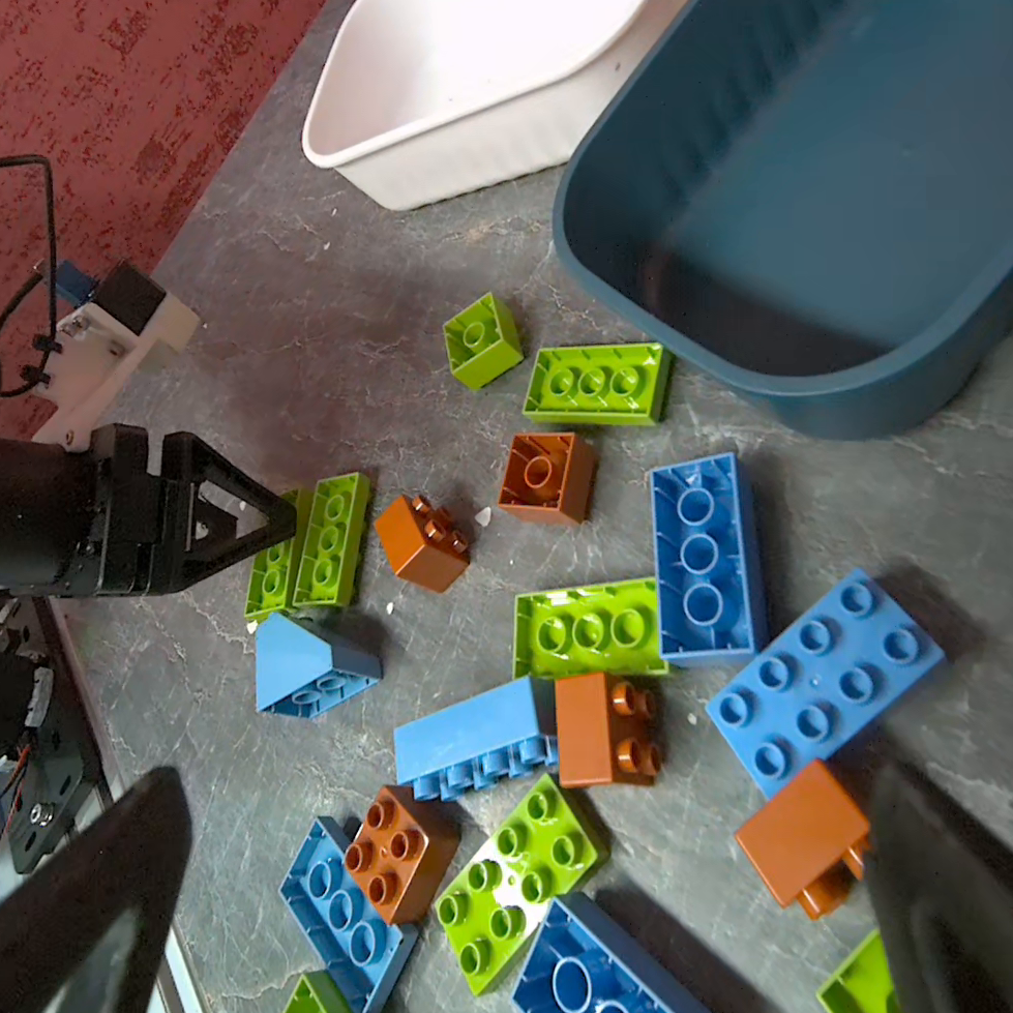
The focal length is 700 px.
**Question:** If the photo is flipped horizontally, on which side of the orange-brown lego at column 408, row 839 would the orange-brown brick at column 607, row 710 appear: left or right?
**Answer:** left

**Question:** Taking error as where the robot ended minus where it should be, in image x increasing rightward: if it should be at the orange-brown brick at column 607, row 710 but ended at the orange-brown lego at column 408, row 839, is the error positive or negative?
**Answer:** negative

